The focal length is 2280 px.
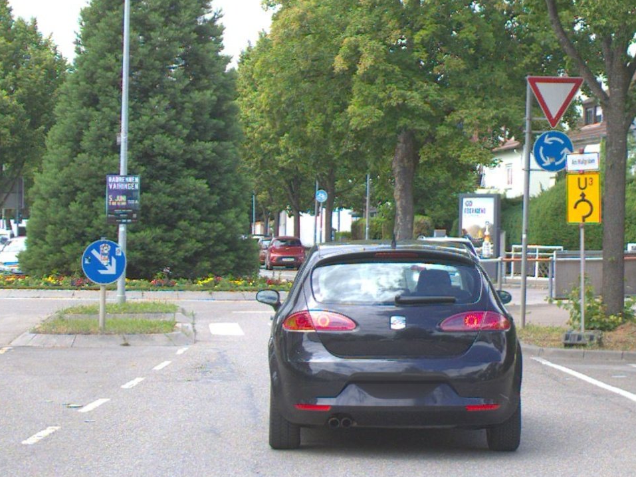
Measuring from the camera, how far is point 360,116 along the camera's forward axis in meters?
75.0

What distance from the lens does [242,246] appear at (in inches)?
2117

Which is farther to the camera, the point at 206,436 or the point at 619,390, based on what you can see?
the point at 619,390

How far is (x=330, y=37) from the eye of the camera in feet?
250

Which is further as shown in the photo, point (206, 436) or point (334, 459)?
point (206, 436)

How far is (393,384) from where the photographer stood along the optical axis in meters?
14.6

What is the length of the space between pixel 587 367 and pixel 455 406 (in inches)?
455

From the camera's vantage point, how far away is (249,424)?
17970 mm

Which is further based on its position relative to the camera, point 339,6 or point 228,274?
point 339,6

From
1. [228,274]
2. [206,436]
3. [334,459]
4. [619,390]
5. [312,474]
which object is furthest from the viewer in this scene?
[228,274]

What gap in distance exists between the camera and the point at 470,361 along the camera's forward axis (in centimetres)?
1469

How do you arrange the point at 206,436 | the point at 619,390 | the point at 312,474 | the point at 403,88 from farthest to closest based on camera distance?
1. the point at 403,88
2. the point at 619,390
3. the point at 206,436
4. the point at 312,474

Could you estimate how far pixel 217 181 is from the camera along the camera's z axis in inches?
2094

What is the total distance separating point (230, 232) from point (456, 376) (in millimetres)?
38789

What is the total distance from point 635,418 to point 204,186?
34887mm

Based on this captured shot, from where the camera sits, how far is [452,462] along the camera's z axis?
15.1 meters

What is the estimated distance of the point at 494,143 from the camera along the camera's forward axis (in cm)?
7378

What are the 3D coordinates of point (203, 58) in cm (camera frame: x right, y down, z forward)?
(-275, -428, 5475)

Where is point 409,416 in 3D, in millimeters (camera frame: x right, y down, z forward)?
(586, 1129, 14510)

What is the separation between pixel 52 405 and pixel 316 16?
54.2m

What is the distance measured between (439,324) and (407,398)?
517 mm

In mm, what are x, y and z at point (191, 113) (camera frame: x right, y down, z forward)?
(-2989, -2931, 53633)

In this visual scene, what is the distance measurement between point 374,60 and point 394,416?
2479 inches
